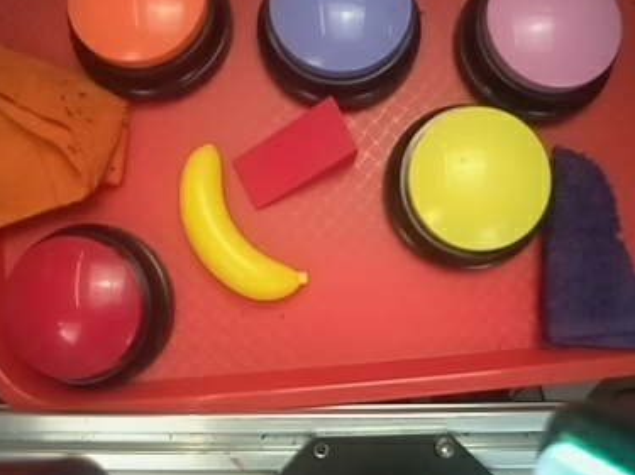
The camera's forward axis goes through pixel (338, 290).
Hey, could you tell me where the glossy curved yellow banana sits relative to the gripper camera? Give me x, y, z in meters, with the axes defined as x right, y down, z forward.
(-0.056, -0.033, 0.288)
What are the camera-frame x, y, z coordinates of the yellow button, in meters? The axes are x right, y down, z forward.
(0.069, -0.054, 0.279)
